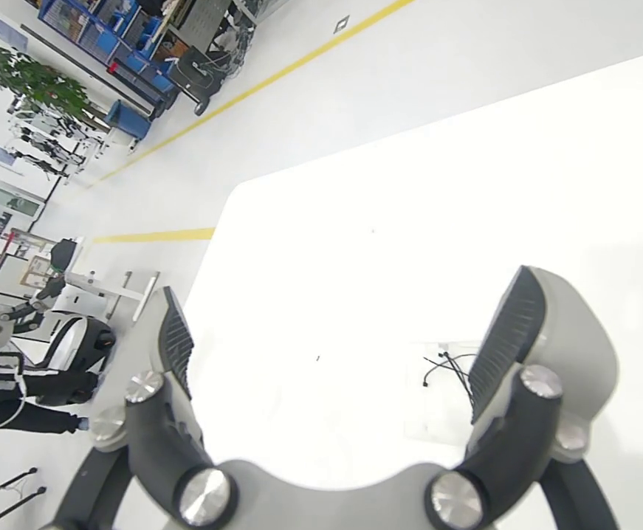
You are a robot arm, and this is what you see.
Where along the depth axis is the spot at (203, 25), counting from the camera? 3.54 metres
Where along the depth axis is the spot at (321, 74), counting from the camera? 2.32 metres
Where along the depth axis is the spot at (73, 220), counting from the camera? 5.13 metres
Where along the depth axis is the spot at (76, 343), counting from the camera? 2.55 metres
